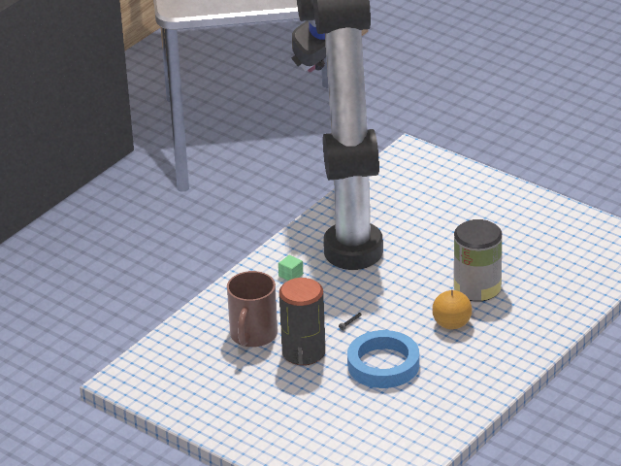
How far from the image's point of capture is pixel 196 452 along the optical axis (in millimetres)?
3353

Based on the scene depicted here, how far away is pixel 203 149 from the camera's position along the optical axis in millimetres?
5436

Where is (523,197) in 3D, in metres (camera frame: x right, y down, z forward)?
(0.350, -0.058, 3.812)

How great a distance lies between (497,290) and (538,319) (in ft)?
0.28

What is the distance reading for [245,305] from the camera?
136.79 inches

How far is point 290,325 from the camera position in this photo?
3437mm

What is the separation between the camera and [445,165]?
389.4 cm

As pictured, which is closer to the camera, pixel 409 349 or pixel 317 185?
pixel 409 349

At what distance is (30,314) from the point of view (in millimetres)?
4950

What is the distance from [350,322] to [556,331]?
12.36 inches

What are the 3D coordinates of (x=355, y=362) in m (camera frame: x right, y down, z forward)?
(0.067, 0.193, 3.445)

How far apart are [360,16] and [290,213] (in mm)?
1766

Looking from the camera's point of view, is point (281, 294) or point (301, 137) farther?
point (301, 137)

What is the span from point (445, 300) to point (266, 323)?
274 millimetres

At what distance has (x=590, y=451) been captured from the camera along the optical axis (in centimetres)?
453.7

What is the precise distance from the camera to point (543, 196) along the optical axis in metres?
3.81

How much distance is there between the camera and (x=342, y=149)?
11.662 feet

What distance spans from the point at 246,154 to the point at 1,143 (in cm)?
64.5

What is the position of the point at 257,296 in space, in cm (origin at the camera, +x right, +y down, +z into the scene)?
(-8.1, 9.7, 355.2)

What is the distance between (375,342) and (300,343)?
0.12 meters

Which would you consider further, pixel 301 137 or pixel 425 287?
pixel 301 137
